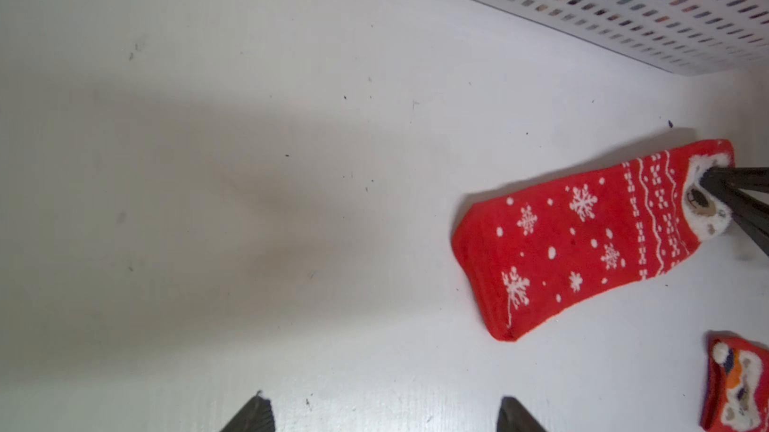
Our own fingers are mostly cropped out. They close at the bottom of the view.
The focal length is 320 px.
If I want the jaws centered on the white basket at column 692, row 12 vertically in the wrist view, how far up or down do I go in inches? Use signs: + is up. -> 4.4
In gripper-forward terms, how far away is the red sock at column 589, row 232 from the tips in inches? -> 4.8
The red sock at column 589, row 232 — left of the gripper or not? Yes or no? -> no
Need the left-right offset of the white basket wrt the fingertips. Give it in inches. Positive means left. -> -6.8
